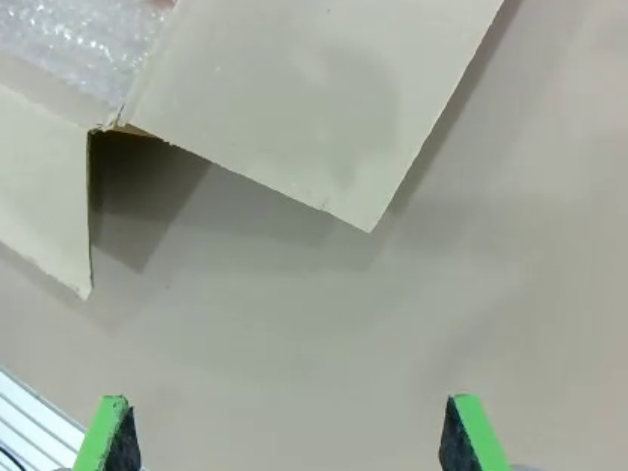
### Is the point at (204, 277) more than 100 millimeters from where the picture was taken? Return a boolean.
True

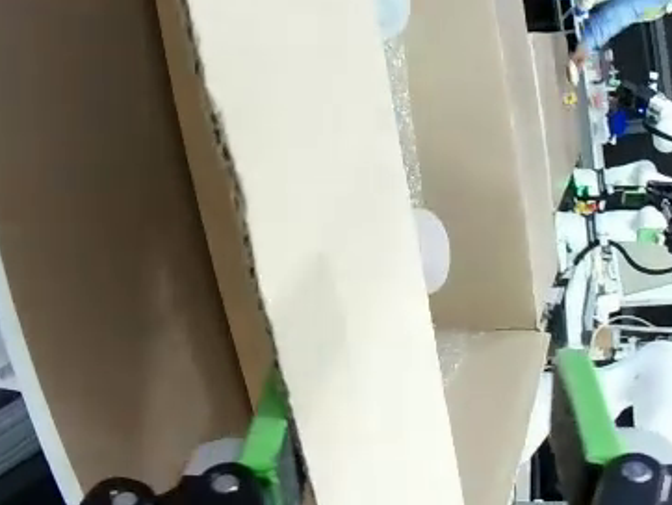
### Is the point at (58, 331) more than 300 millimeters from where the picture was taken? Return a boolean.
False

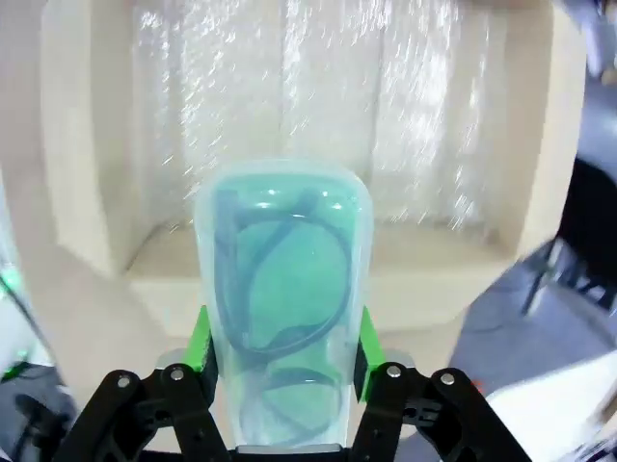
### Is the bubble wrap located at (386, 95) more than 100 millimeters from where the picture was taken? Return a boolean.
True

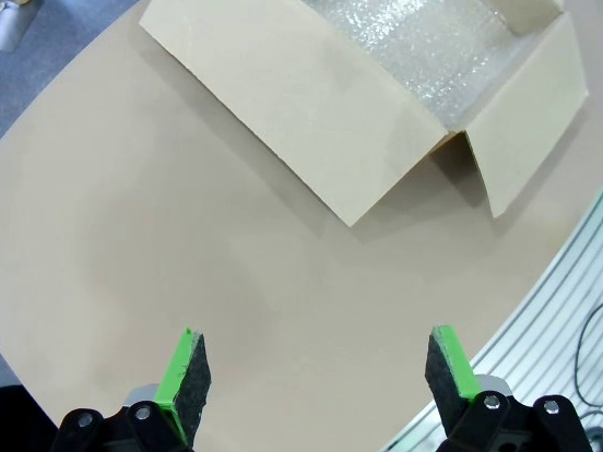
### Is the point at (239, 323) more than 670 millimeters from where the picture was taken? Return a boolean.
False

